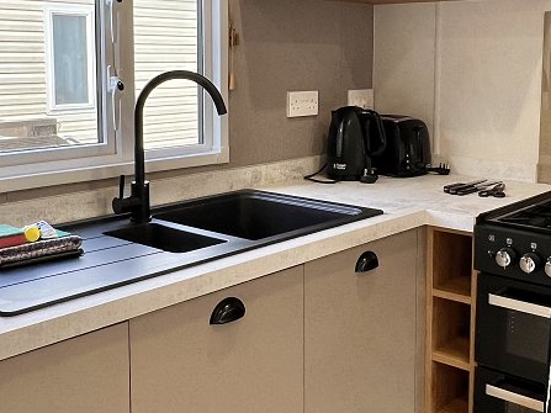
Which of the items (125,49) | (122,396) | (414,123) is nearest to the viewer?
(122,396)

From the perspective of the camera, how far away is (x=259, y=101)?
257 cm

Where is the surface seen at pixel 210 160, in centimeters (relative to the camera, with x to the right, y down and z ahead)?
(-21, -15, 242)

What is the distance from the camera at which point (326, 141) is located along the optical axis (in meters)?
2.86

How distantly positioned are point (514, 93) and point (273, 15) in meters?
0.90

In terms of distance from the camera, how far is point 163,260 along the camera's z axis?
64.7 inches

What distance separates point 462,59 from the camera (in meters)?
2.75

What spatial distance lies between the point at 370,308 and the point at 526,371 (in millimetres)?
449

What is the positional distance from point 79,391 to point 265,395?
0.52 meters

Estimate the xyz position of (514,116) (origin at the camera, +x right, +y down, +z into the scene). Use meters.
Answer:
(0.85, -0.32, 2.65)

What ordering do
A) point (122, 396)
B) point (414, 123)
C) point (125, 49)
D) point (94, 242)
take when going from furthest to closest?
point (414, 123) → point (125, 49) → point (94, 242) → point (122, 396)

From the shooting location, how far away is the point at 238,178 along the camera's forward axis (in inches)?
99.4

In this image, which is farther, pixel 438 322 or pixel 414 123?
pixel 414 123

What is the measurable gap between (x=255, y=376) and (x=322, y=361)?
26cm

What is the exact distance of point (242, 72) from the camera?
2.49 metres

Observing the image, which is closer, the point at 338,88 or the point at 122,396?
the point at 122,396

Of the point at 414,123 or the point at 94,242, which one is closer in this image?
the point at 94,242

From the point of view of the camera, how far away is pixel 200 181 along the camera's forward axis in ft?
7.87

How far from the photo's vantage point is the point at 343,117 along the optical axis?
2.69 meters

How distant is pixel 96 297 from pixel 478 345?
3.88ft

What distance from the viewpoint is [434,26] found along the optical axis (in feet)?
9.20

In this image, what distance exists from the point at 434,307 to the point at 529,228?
0.42 meters

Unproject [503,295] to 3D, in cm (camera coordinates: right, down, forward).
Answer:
(62, 24, 205)
